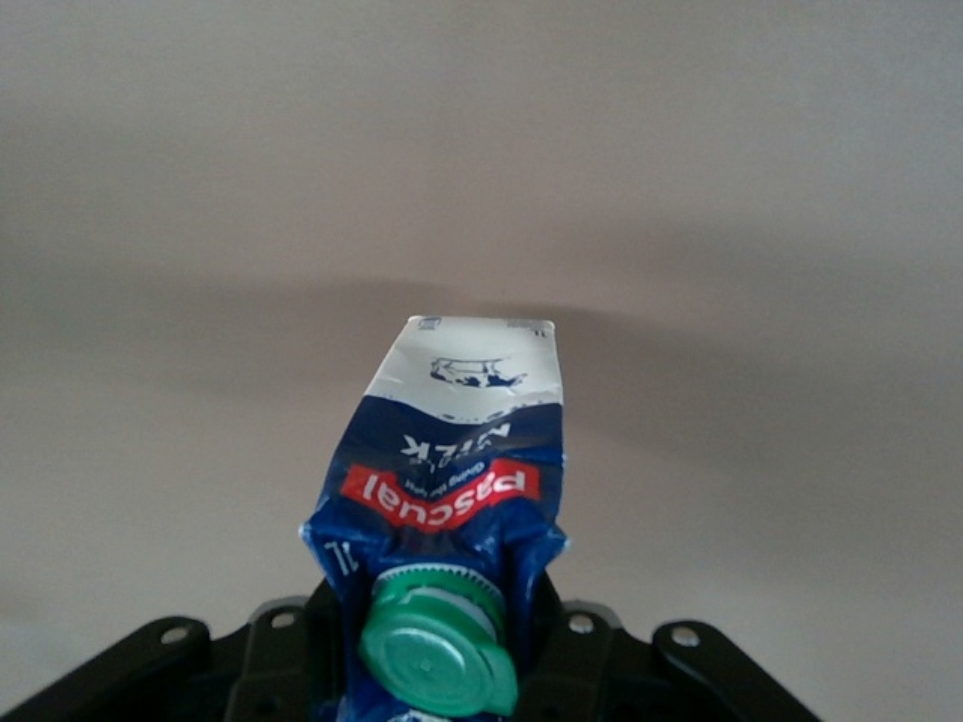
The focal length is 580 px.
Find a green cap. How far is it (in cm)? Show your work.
Location: (432, 635)
Edge pixels: (361, 640), (503, 640)
Apparent size = 503 - 361 = 142 px
Physical size ~ 3.1 cm
Distance = focal length * physical size / apparent size = 580 * 3.1 / 142 = 12.7 cm
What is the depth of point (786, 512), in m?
0.46
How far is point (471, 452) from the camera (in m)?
0.17
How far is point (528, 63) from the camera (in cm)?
33.1
